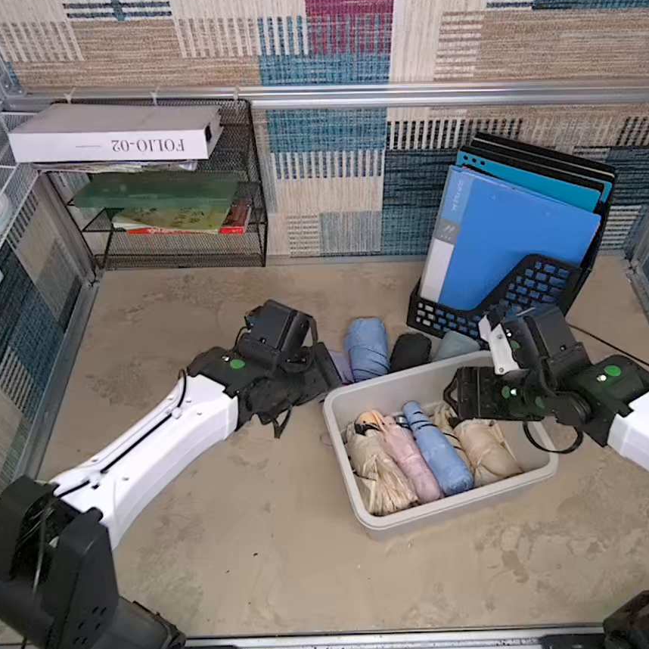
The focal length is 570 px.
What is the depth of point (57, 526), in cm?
46.6
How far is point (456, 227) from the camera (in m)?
0.967
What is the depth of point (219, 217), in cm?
103.4
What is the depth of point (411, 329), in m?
1.115
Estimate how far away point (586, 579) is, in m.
0.823
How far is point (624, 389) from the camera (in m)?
0.559
